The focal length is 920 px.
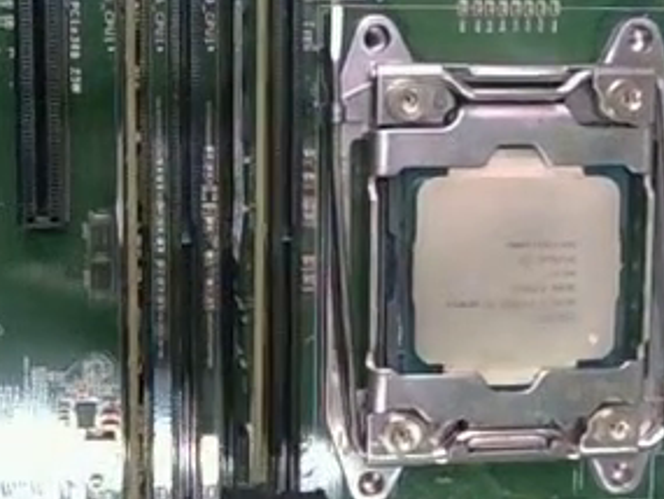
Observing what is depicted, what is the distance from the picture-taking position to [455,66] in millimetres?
191

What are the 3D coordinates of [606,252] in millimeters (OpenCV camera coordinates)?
(56, 0, 199)

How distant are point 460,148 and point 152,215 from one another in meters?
0.06

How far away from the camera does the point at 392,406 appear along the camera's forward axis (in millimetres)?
198

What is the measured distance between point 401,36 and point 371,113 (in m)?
0.02

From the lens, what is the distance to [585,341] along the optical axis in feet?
0.66

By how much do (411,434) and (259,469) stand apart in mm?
33

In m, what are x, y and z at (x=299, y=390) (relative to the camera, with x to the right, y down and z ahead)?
(-0.007, 0.029, 0.197)

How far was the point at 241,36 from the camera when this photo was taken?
182 millimetres

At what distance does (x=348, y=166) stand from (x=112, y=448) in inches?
3.02

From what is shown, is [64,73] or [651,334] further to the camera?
[651,334]

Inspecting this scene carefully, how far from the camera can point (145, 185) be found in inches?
7.25

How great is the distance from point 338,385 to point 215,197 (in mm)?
47

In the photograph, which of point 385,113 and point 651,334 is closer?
point 385,113

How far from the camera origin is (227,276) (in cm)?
19.0

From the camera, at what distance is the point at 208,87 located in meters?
0.18

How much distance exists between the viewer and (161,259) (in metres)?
0.19

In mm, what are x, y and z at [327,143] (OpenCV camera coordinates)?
(-1, -22, 190)

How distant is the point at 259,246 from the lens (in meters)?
0.19

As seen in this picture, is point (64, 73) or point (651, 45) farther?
point (651, 45)

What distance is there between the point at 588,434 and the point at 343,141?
83 millimetres
